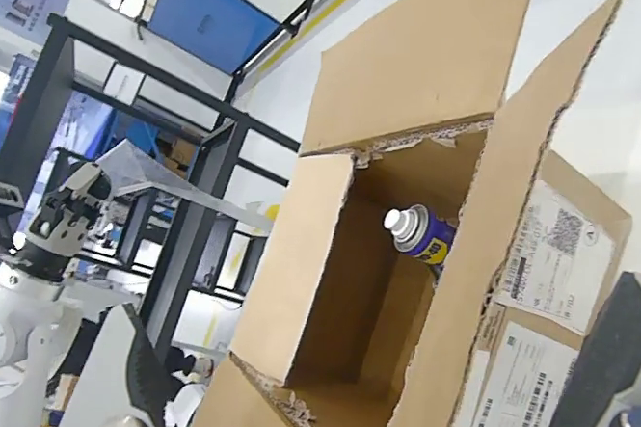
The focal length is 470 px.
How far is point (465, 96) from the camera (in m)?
0.281
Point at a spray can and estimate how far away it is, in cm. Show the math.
Location: (418, 234)
Opposite edges: (406, 253), (431, 212)
Apparent size = sqrt((431 - 406)**2 + (253 - 212)**2) = 48 px
Real size ~ 4.3 cm
Distance from the camera = focal length * real size / apparent size = 470 * 4.3 / 48 = 42.1 cm
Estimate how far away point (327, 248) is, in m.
0.417
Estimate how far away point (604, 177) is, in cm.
38.3
